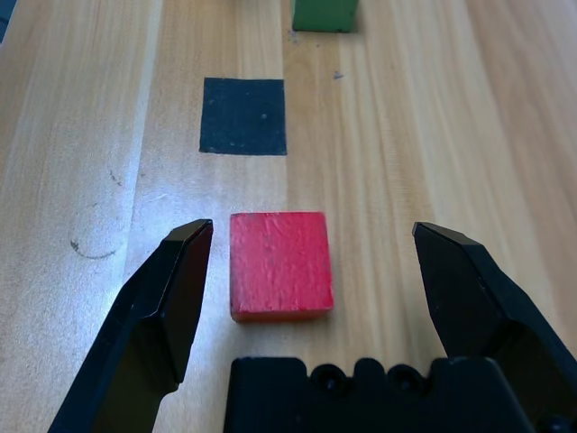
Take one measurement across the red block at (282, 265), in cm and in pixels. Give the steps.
True size: about 3.9 cm
Opposite edges: (231, 267), (330, 265)
Size in pixels = sqrt((330 - 231)^2 + (267 - 265)^2) = 99 px
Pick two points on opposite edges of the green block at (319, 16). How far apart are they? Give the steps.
True size: about 4.1 cm
Opposite edges: (293, 16), (354, 16)
Size in pixels = 354 - 293 = 61 px
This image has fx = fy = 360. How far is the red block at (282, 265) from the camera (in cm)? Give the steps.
Depth = focal length * true size / size in pixels = 360 * 3.9 / 99 = 14.2 cm
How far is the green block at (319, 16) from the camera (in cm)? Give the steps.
Depth = focal length * true size / size in pixels = 360 * 4.1 / 61 = 24.2 cm
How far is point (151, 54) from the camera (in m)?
0.23
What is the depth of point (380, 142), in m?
0.21
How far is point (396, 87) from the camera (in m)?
0.23
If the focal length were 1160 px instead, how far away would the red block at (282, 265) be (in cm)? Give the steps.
Depth = focal length * true size / size in pixels = 1160 * 3.9 / 99 = 45.7 cm
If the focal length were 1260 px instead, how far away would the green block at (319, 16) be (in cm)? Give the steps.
Depth = focal length * true size / size in pixels = 1260 * 4.1 / 61 = 84.7 cm
